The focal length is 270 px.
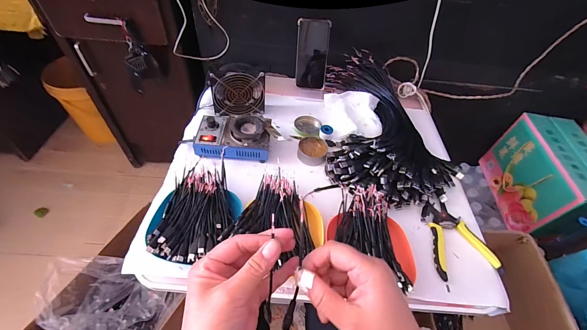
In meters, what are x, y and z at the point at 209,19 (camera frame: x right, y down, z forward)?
(-0.207, -0.357, 0.671)

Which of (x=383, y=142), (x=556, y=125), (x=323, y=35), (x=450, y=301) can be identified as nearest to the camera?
(x=450, y=301)

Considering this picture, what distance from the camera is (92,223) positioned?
3.254 feet

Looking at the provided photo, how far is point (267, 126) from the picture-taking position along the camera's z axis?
57.8 cm

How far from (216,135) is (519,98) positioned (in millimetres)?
861

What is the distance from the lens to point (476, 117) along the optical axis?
0.862m

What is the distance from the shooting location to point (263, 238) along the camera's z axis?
0.256 metres

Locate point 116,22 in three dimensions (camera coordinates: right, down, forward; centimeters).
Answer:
(-43.6, -35.2, 67.5)

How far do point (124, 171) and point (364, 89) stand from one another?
0.979 meters

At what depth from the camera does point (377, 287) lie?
0.226 meters

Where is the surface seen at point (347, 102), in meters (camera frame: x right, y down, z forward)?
(0.138, -0.160, 0.698)

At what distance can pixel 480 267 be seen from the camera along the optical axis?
461 millimetres

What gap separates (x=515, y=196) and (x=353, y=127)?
1.945ft

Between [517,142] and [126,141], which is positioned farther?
[126,141]

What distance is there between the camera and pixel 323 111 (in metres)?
0.686

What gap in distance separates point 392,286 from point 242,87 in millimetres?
507

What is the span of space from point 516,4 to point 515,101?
25.9 centimetres

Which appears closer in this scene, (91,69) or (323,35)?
(323,35)

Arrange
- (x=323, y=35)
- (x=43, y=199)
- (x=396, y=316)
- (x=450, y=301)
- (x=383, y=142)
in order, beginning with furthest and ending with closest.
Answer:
(x=43, y=199) → (x=323, y=35) → (x=383, y=142) → (x=450, y=301) → (x=396, y=316)

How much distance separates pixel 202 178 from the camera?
487 mm

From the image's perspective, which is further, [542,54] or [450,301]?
[542,54]

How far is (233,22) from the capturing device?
2.160ft

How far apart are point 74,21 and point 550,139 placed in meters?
1.292
